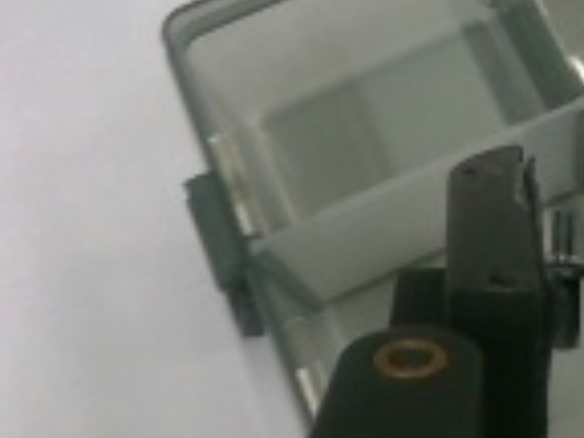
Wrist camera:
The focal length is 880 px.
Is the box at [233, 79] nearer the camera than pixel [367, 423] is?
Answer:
No.
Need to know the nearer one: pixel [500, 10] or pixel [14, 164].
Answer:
pixel [500, 10]
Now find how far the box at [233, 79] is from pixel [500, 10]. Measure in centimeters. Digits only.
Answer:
6.0
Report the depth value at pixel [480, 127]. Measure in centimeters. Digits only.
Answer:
19.1
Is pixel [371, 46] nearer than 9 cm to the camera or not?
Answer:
No.
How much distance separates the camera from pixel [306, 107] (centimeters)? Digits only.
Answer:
20.5
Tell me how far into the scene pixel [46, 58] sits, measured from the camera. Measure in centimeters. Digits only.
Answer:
23.1
